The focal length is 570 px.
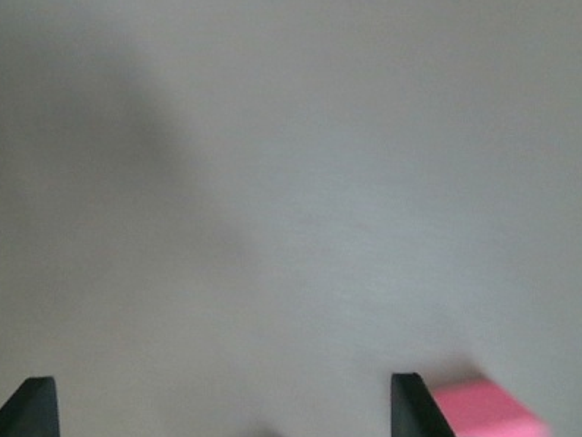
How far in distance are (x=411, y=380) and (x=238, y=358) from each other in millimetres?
253

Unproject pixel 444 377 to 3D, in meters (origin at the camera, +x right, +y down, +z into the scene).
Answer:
(0.105, 0.108, 0.402)

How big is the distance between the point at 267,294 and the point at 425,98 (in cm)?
16.8

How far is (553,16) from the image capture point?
0.384 metres

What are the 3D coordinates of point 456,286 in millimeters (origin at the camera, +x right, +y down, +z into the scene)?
(112, 46, 396)

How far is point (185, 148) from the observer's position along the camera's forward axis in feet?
1.195

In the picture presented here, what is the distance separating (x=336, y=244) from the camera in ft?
1.257

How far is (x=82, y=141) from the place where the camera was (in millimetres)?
356

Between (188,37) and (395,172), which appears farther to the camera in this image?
(395,172)

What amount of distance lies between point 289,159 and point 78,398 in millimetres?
209

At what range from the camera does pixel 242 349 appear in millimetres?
383

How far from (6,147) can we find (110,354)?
150 millimetres

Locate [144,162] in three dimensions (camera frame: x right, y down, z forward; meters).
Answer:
(-0.095, -0.037, 0.362)

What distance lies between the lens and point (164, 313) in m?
0.374

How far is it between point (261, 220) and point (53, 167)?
139 millimetres

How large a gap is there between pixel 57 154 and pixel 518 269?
318mm

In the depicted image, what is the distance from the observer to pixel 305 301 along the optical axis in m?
0.384

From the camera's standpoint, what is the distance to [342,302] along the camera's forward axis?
0.388 m

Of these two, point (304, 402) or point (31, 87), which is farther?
point (304, 402)

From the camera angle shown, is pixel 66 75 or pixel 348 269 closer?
pixel 66 75

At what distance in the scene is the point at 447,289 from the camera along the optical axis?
395 mm
